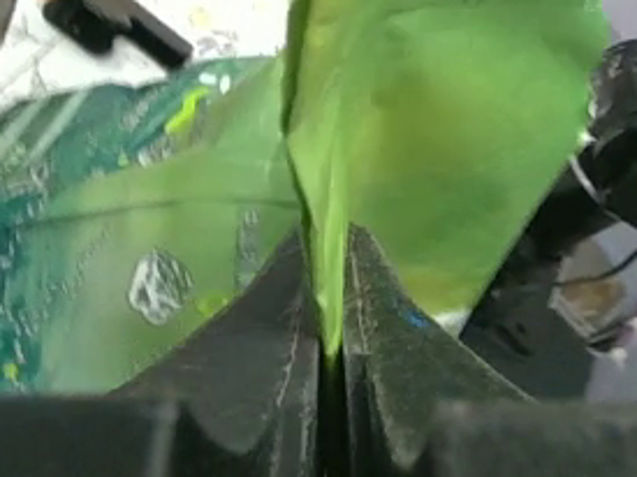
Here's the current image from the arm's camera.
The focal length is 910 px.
Say which is nearer to the lens: pixel (x=568, y=323) or pixel (x=580, y=49).
Answer:
pixel (x=580, y=49)
distance pixel (x=381, y=26) and pixel (x=568, y=323)
Answer:
44.7 centimeters
Pixel (x=628, y=142) is it farther from camera than pixel (x=587, y=258)? Yes or no?
Answer:
no
Straight-line distance, pixel (x=580, y=49) to pixel (x=587, y=258)?
Answer:
43.9 centimeters
What is the distance between the camera and pixel (x=262, y=295)?
Answer:
11.1 centimeters
dist pixel (x=612, y=3) to pixel (x=262, y=295)?
Answer:
74.0 centimeters
Quick one: pixel (x=381, y=26) nearer the lens than pixel (x=612, y=3)? Yes or no?
Answer:
yes
